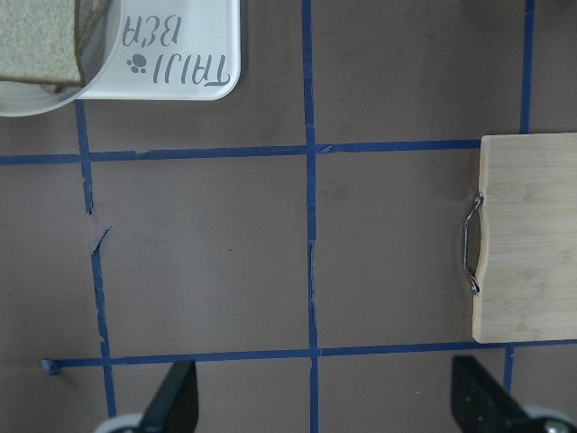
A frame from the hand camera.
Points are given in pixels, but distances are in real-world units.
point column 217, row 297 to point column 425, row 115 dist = 308 mm
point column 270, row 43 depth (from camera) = 440 mm
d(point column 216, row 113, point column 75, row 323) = 288 mm
